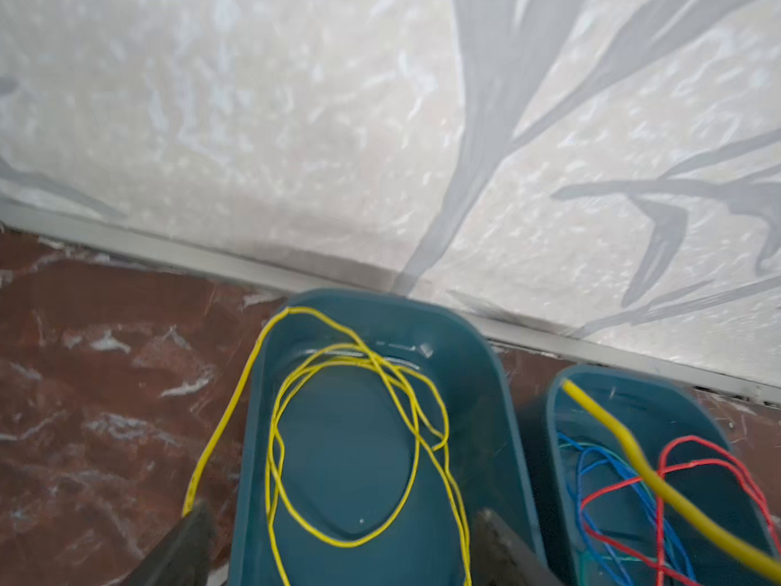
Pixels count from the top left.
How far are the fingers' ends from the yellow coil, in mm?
164 mm

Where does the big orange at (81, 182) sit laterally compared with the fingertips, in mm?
This photo doesn't show any big orange.

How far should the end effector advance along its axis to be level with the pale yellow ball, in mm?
I can't see the pale yellow ball here.

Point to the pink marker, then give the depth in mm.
The camera can't see the pink marker from here.

